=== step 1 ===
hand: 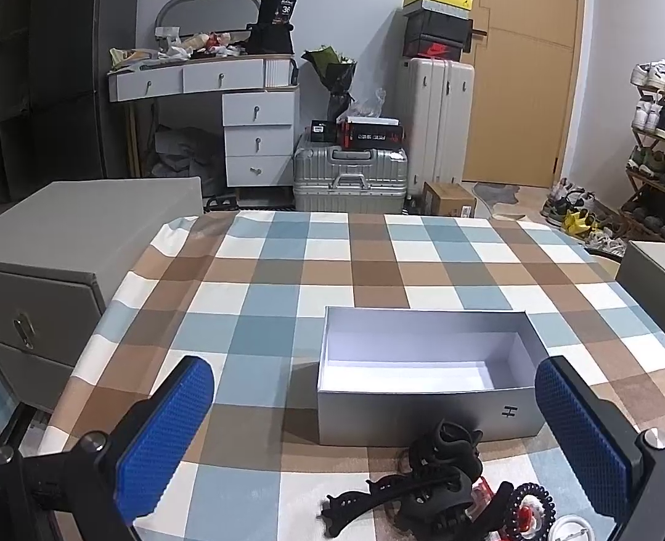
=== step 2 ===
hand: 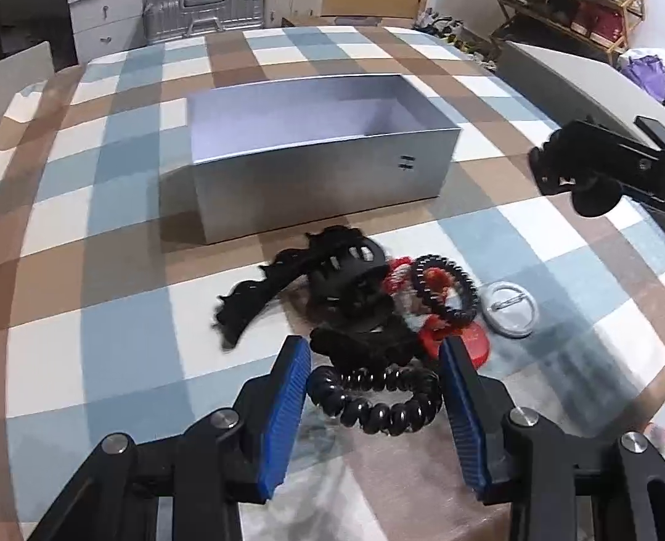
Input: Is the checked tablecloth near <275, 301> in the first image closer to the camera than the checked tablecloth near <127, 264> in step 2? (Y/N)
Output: N
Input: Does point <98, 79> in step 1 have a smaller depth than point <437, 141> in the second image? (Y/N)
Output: N
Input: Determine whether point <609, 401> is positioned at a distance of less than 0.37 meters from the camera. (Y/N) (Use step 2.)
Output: Y
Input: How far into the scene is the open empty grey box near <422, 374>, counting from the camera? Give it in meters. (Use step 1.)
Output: 0.33 meters
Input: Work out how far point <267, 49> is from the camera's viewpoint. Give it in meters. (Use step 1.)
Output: 1.53 meters
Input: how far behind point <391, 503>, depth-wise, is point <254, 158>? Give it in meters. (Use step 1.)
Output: 1.51 meters
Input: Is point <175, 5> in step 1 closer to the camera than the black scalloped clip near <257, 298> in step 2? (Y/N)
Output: N
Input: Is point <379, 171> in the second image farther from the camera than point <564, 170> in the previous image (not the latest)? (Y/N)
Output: N
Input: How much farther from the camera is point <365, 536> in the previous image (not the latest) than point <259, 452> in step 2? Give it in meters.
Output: 0.13 meters
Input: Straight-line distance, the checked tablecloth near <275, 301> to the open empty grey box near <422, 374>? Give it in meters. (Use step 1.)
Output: 0.19 meters
